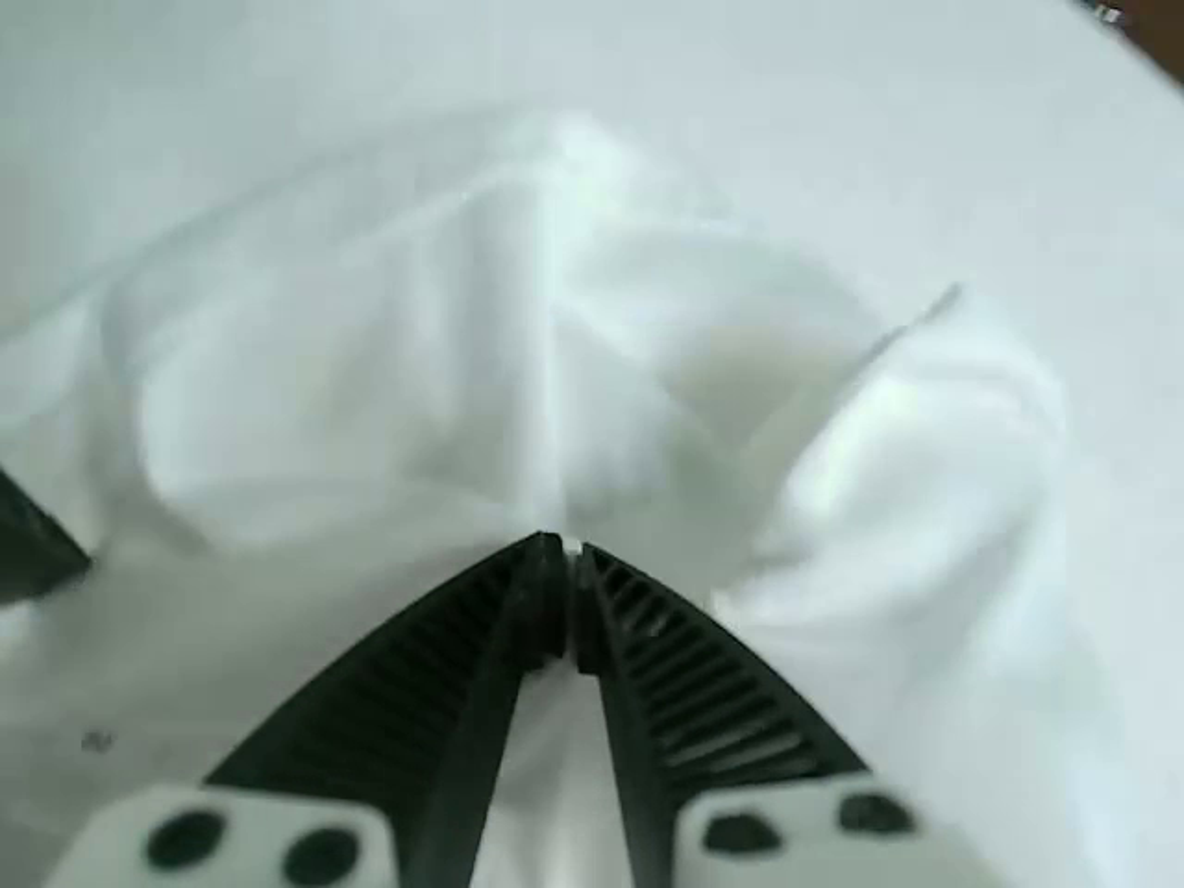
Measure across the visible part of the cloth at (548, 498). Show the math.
True span ≈ 20.7 cm
Edge pixels: (41, 498), (1060, 499)
Apparent span = √((1060 - 41)² + (499 - 498)²) = 1019 px
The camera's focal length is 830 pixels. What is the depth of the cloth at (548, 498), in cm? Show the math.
Depth = focal length × true span / apparent span = 830 × 20.7 / 1019 = 16.9 cm
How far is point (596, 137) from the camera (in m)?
0.194
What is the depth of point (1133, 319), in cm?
21.9
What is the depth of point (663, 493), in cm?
15.6
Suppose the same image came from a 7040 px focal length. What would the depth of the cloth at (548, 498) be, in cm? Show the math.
Depth = focal length × true span / apparent span = 7040 × 20.7 / 1019 = 143.0 cm
